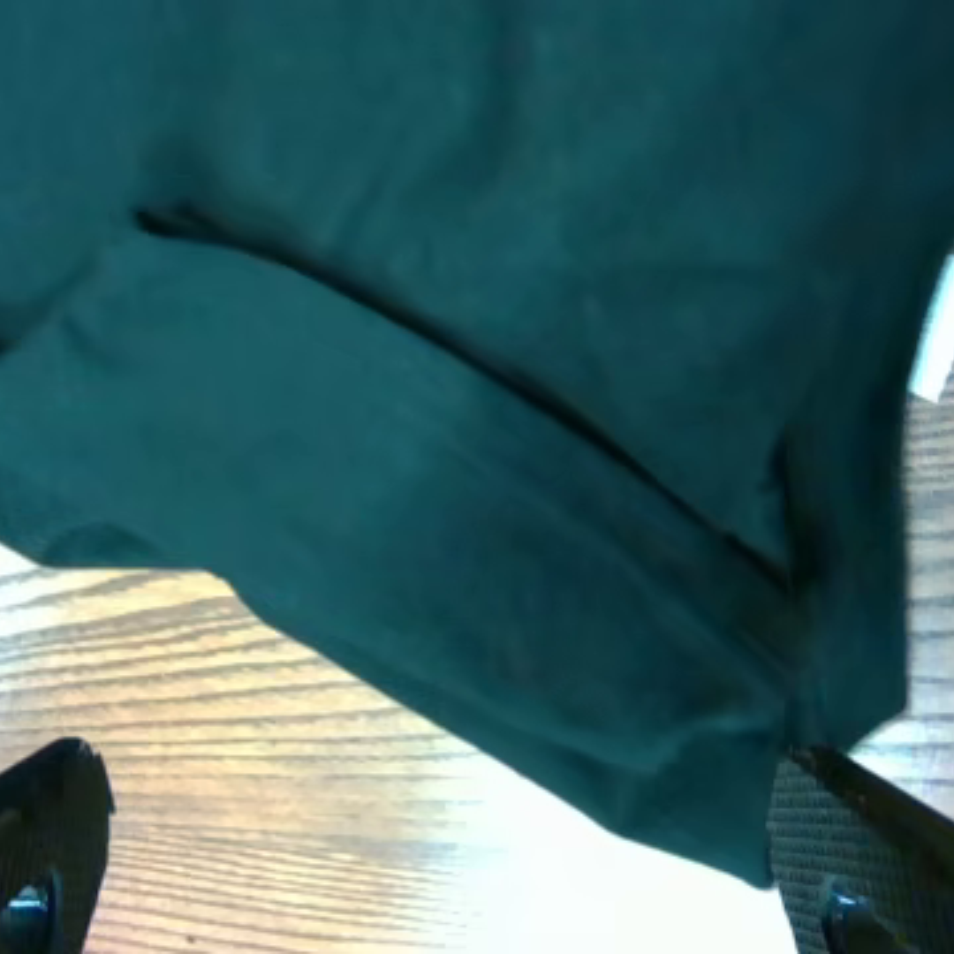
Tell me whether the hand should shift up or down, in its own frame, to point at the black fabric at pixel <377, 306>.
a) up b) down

a) up

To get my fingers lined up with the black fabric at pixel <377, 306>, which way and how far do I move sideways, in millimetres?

Left 14 mm

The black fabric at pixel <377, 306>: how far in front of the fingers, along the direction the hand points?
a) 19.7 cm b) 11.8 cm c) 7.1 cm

b) 11.8 cm

